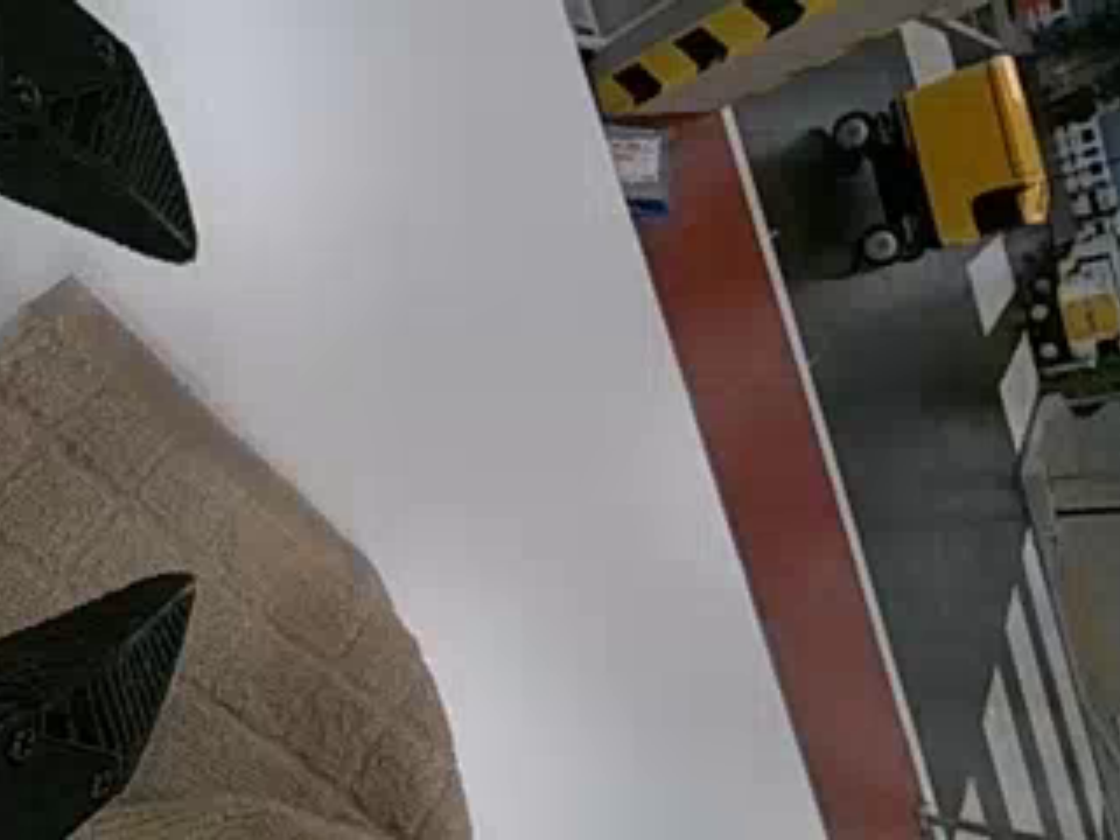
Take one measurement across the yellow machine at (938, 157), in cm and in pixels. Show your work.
Real size: about 69.3 cm
Edge pixels: (920, 90), (962, 242)
Apparent size = sqrt((962 - 920)^2 + (242 - 90)^2) = 158 px
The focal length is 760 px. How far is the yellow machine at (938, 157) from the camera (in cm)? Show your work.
Distance from the camera = focal length * real size / apparent size = 760 * 69.3 / 158 = 333.3 cm
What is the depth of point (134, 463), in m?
0.232
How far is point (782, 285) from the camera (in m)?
2.836
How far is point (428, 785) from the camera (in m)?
0.252
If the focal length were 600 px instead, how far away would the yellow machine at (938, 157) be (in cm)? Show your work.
Distance from the camera = focal length * real size / apparent size = 600 * 69.3 / 158 = 263.2 cm
